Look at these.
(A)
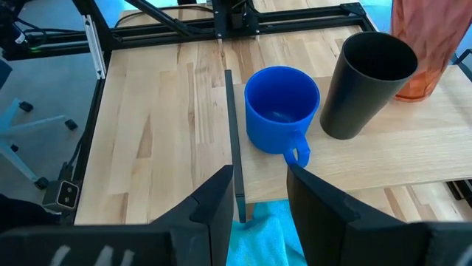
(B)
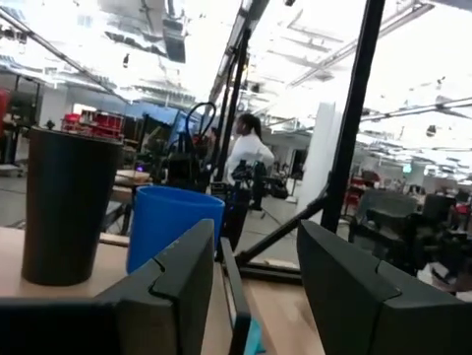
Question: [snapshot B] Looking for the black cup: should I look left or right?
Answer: left

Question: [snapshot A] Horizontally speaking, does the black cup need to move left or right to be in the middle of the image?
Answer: left

